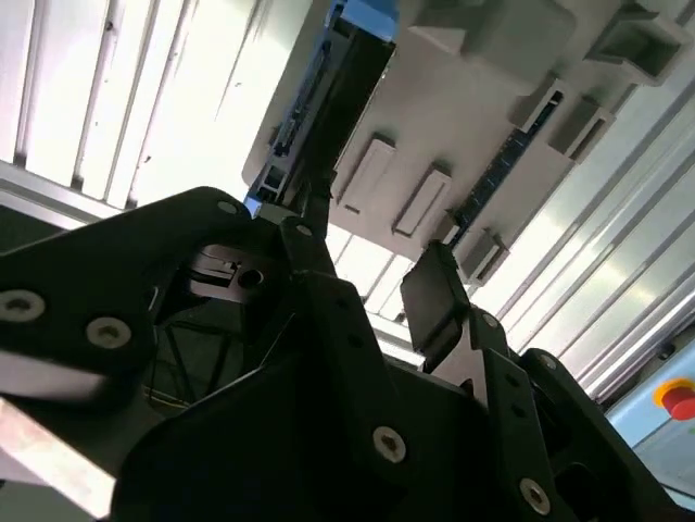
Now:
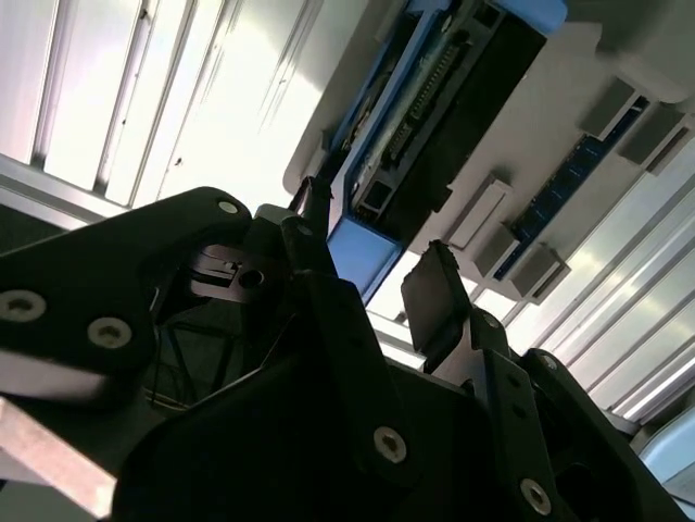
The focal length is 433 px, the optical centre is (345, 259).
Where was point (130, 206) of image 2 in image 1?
[105, 200]
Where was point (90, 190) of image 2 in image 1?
[68, 186]
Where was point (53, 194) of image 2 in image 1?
[35, 190]
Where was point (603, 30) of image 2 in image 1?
[465, 35]
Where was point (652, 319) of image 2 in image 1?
[598, 300]
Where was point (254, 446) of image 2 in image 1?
on the gripper
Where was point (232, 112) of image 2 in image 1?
[193, 113]
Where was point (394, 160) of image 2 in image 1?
[286, 147]
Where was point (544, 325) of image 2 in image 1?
[495, 308]
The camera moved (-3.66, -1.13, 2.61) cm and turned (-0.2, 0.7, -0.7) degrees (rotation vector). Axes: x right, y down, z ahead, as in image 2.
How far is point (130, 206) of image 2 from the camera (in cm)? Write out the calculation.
Match in image 1: (105, 200)
Lens distortion: small
With the camera's turn undone = (105, 200) rotated by (0.2, -0.7, 0.7) degrees = (99, 195)
Shift in x = 99 - 130 = -31 px
Pixels from centre = 99 - 345 = -246 px
Depth = (focal length * move right - pixels from centre * move ahead) / shift = (433 * (-3.66) - (-246) * 2.61) / (-31) = (-1584.78 - (-642.06)) / (-31) = -942.72 / (-31) = 30.4 cm
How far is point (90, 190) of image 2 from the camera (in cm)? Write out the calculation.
Match in image 1: (68, 186)
Lens distortion: small
With the camera's turn undone = (68, 186) rotated by (0.2, -0.7, 0.7) degrees = (61, 180)
Shift in x = 61 - 90 = -29 px
Pixels from centre = 61 - 345 = -284 px
Depth = (focal length * move right - pixels from centre * move ahead) / shift = (433 * (-3.66) - (-284) * 2.61) / (-29) = (-1584.78 - (-741.24)) / (-29) = -843.54 / (-29) = 29.1 cm
